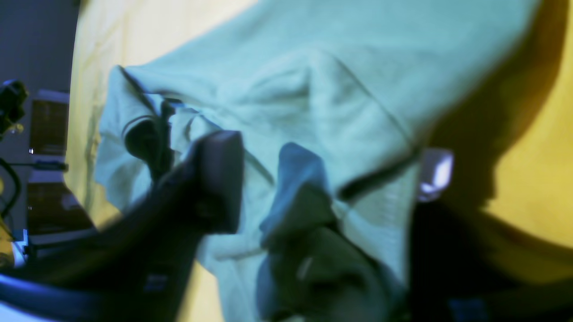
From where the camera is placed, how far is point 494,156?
7.5 cm

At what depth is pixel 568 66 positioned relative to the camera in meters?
0.06

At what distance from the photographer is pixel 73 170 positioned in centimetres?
40.5

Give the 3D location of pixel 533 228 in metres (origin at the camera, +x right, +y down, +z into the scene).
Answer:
(0.070, 0.019, 0.068)

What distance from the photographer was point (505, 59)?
7.2 centimetres

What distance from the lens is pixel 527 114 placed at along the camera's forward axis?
0.229ft

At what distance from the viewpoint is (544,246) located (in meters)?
0.07

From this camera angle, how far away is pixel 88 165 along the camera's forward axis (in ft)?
1.16

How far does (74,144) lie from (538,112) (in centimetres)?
53.4

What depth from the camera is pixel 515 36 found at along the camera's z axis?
0.07 metres

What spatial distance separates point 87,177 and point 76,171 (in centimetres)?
6.8

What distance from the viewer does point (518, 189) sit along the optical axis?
71mm

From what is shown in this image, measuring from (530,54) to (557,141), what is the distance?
0.085 feet

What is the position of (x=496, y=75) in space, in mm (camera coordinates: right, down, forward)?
(62, -26, 73)

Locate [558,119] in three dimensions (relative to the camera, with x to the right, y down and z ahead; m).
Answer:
(0.073, -0.011, 0.065)
